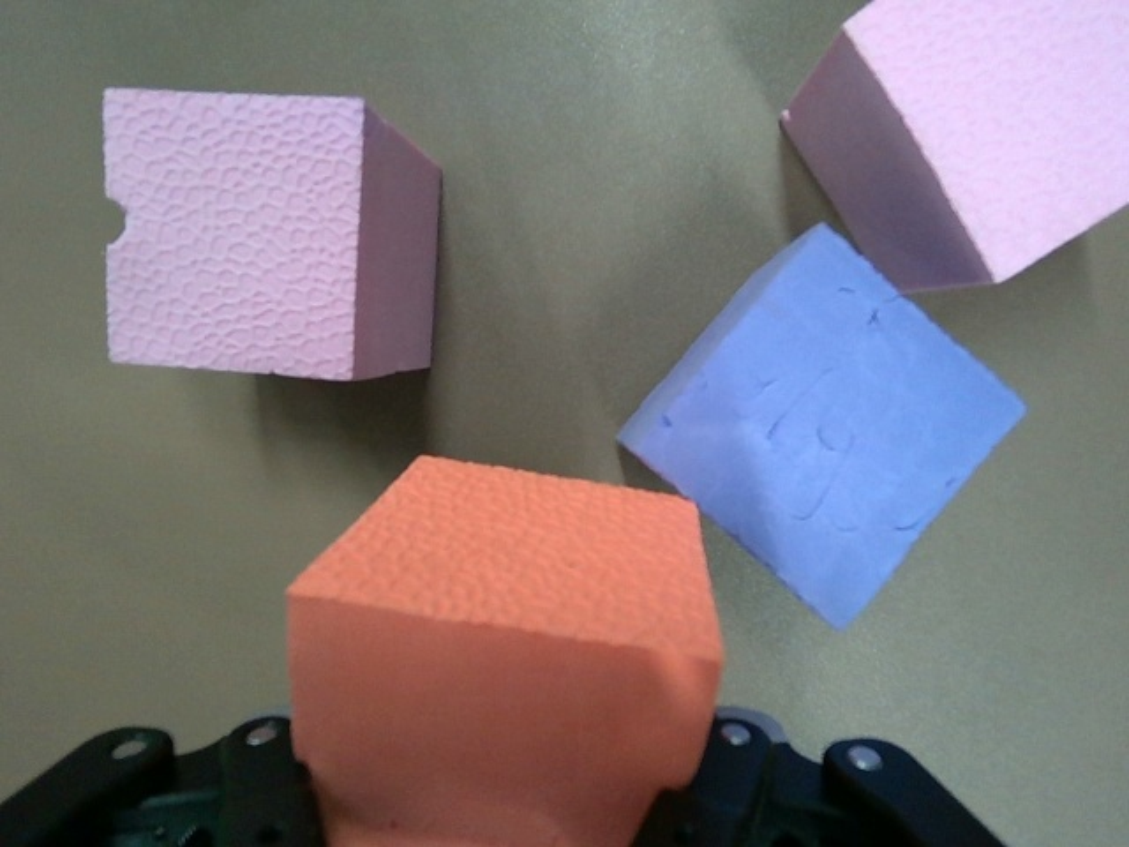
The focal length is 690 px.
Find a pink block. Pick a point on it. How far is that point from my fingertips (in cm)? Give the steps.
Where the fingertips would meet: at (527, 689), depth ≈ 16.4 cm
Pink block: at (272, 251), depth ≈ 14.8 cm
Ahead = object depth - fingertip depth = 14.8 - 16.4 = -1.6 cm
Right of the fingertips ≈ -5.4 cm
Down from the fingertips ≈ -10.1 cm
Straight-line distance = √(ahead² + right² + down²) = √((-1.6)² + (-5.4)² + (-10.1)²) = 11.6 cm
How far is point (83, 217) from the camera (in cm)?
21.7
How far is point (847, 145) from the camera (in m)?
0.160
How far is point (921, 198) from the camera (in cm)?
14.3
